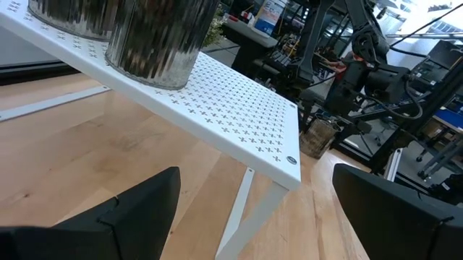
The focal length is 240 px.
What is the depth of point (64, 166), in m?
0.263
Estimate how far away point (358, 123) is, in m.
0.541
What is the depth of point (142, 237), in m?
0.073
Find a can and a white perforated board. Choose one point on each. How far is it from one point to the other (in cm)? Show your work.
Can: at (161, 27), depth ≈ 17.8 cm
White perforated board: at (236, 115), depth ≈ 23.0 cm
Difference across the image ≈ 8.6 cm
Depth difference = 23.0 - 17.8 = 5.2 cm
Total distance = sqrt(difference across the image^2 + depth difference^2) = sqrt(8.6^2 + 5.2^2) = 10.0 cm
